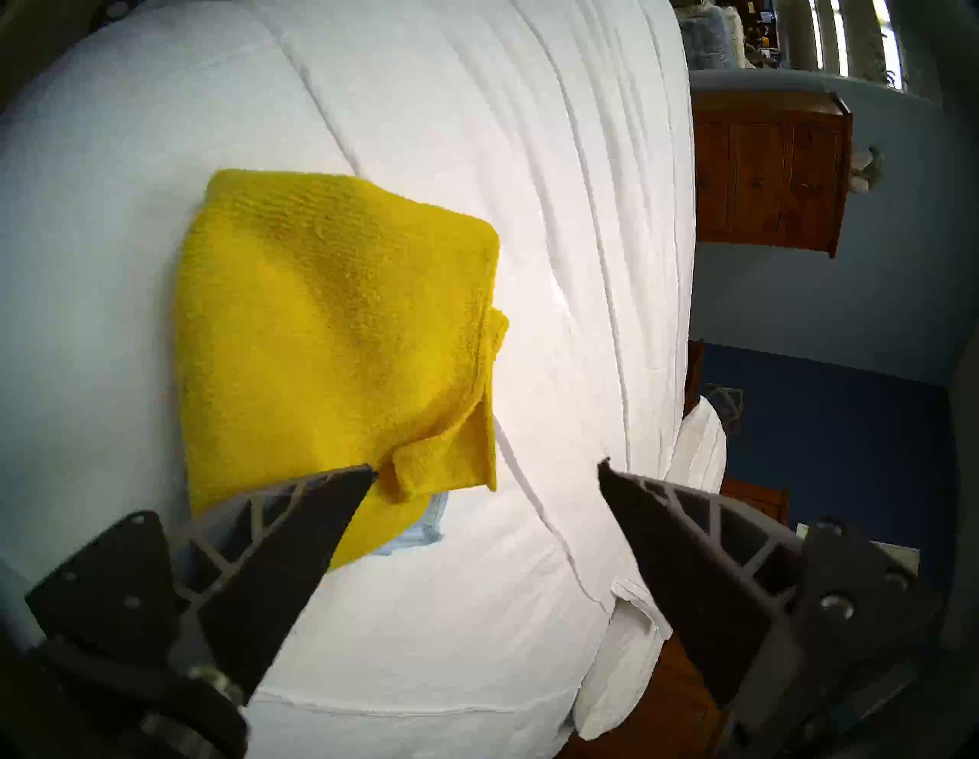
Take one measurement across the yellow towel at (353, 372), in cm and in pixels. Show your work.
Actual size ~ 12.3 cm
Edge pixels: (176, 359), (491, 383)
Apparent size = sqrt((491 - 176)**2 + (383 - 359)**2) = 316 px
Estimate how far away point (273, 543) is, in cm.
6.9
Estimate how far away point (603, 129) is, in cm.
35.0
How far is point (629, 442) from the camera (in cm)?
64.0
